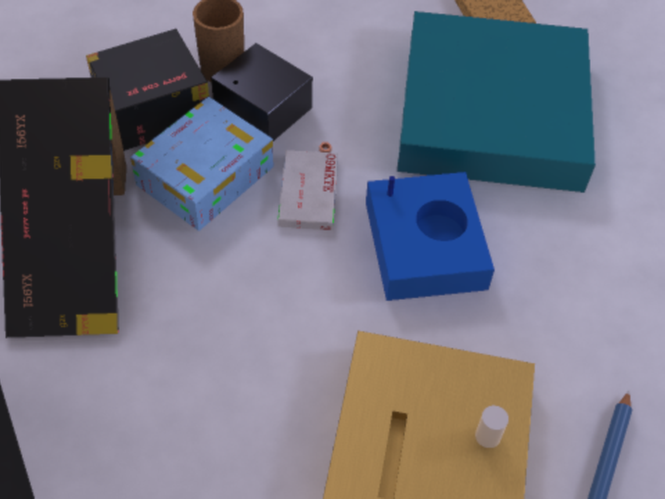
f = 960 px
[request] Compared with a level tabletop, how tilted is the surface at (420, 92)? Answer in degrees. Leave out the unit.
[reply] 0
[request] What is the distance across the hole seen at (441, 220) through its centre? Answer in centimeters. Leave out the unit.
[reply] 4
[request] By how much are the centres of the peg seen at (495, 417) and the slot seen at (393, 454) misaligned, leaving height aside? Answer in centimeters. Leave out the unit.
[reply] 7
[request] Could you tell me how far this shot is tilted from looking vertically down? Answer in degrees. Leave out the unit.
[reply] 36
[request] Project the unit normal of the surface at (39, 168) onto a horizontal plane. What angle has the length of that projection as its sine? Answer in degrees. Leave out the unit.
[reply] 37
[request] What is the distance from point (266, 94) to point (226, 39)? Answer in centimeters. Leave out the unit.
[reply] 6
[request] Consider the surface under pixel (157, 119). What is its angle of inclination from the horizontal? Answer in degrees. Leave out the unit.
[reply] 90
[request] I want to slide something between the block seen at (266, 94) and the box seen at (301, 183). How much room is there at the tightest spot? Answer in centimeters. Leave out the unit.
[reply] 2
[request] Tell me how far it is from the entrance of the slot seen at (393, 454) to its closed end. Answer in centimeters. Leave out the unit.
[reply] 1
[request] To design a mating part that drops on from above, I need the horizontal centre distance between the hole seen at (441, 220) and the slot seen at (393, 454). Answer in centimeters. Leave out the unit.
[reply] 20
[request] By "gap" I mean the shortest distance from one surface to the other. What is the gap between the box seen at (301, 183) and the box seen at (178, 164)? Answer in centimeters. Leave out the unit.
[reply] 1
